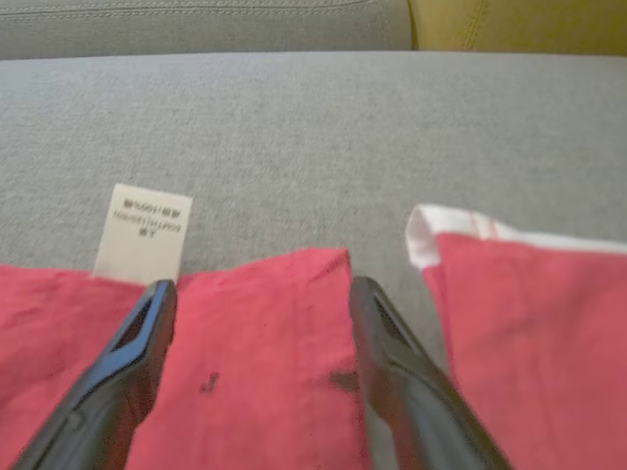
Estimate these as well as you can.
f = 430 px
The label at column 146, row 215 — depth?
Around 142 mm.
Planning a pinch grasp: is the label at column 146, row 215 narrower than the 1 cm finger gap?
No.
